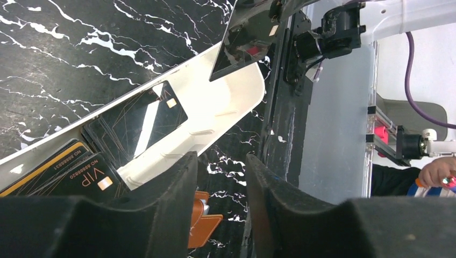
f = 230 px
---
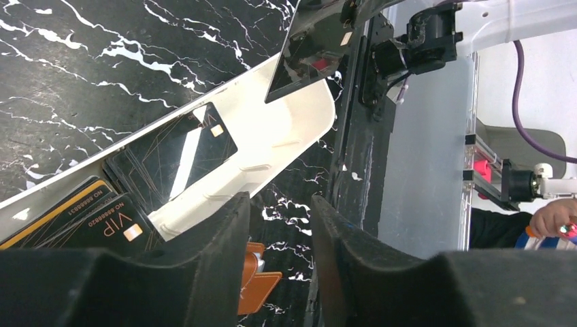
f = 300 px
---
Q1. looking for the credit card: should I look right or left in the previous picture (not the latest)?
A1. Left.

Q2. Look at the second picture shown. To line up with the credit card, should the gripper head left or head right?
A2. Left.

